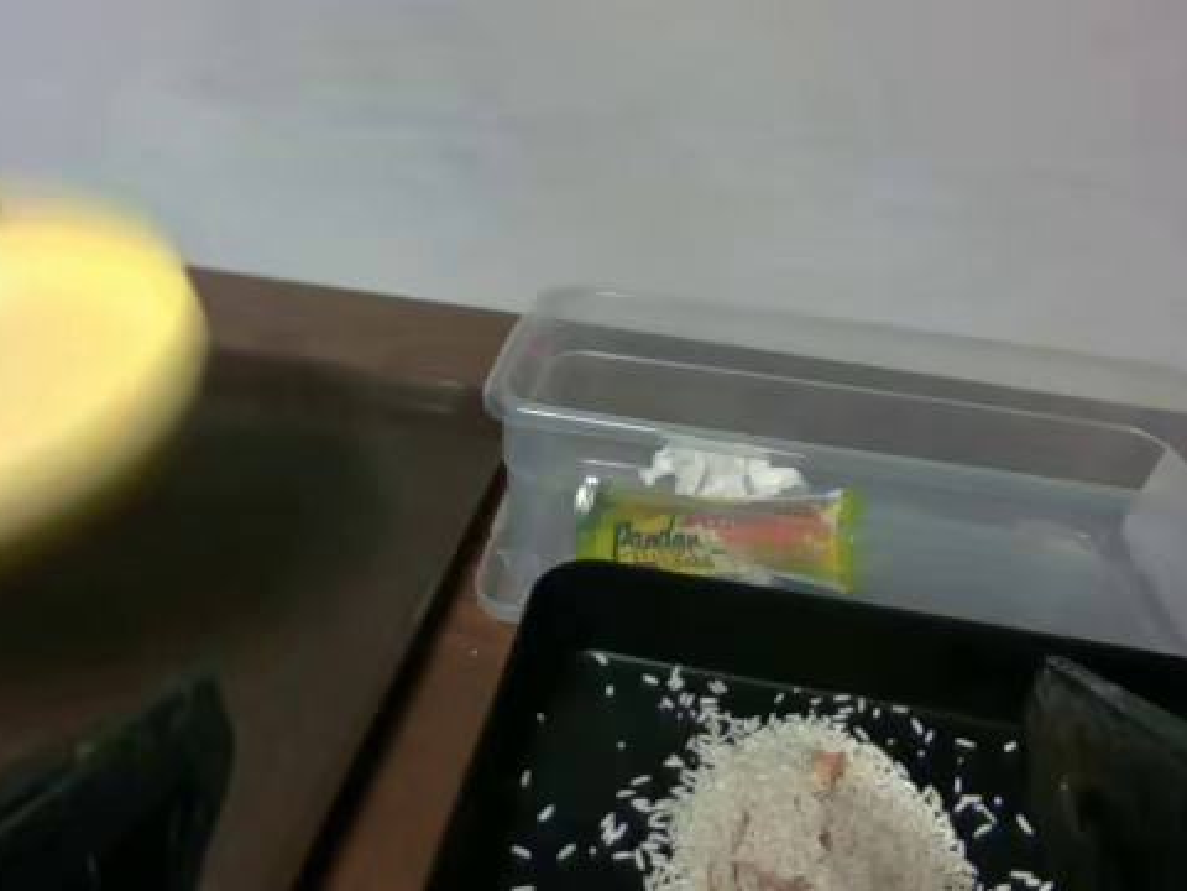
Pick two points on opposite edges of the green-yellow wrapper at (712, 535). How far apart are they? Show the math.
Physical span ≈ 12.6 cm
Opposite edges: (578, 530), (852, 541)
Span in the image = √((852 - 578)² + (541 - 530)²) = 274 px
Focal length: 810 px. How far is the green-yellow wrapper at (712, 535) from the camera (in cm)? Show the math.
Depth = focal length · physical span / span in the image = 810 · 12.6 / 274 = 37.2 cm
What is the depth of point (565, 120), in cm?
54.7
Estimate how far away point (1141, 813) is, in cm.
7.5
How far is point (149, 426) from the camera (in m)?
0.282
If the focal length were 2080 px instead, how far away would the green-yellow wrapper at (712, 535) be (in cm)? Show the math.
Depth = focal length · physical span / span in the image = 2080 · 12.6 / 274 = 95.6 cm
